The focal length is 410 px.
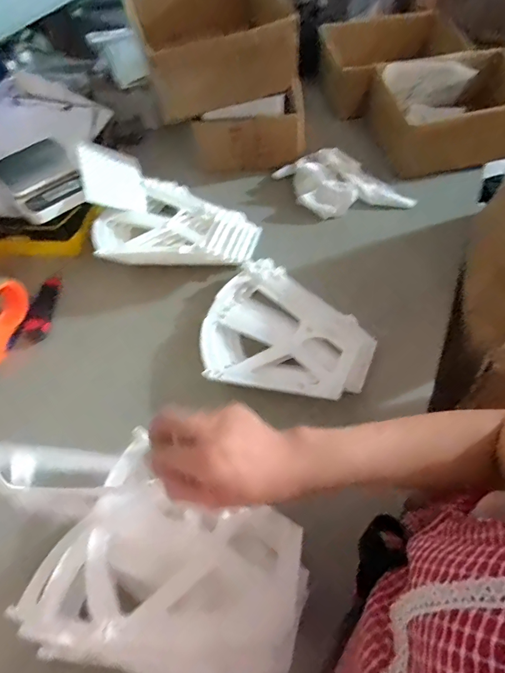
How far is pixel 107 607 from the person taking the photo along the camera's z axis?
1.455 ft

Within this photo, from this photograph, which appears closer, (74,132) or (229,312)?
(229,312)

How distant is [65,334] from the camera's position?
0.79 m

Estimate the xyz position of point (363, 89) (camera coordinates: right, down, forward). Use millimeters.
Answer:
(263, -587, 950)

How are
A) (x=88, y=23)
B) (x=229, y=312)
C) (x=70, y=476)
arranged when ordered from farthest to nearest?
(x=88, y=23)
(x=229, y=312)
(x=70, y=476)

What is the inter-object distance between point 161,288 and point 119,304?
0.09 meters

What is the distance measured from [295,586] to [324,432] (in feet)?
0.68

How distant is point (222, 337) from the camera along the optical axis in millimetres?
656

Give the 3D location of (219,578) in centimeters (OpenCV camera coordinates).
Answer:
(-3.6, 26.7, 45.4)

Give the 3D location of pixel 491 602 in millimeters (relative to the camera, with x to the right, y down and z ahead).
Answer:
(132, 146, 224)

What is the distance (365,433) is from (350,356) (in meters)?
0.25

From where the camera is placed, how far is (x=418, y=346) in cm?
72.0

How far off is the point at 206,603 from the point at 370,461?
0.25 m

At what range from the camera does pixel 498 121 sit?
2.647 ft

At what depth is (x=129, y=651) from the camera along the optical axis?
1.392ft

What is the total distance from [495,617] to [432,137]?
1.03m

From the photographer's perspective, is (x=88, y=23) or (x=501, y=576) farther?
(x=88, y=23)

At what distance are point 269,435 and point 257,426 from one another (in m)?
0.01

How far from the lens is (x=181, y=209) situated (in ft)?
2.56

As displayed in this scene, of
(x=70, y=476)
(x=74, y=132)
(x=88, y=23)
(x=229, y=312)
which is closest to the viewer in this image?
(x=70, y=476)

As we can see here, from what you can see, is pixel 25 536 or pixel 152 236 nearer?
pixel 25 536

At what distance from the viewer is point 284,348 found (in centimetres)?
62.4

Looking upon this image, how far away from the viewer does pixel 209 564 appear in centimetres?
45.9
